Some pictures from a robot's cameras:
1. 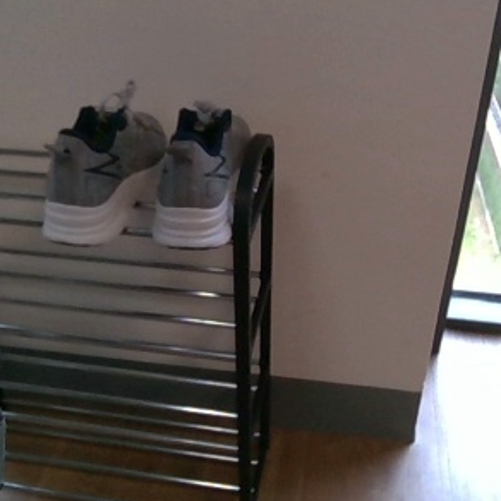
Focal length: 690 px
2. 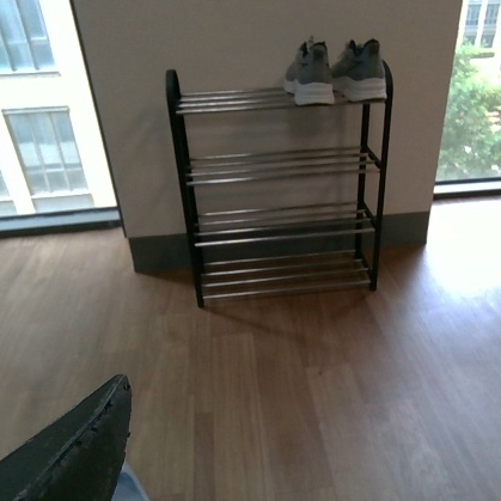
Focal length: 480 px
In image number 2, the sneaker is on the right.
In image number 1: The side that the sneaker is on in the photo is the left.
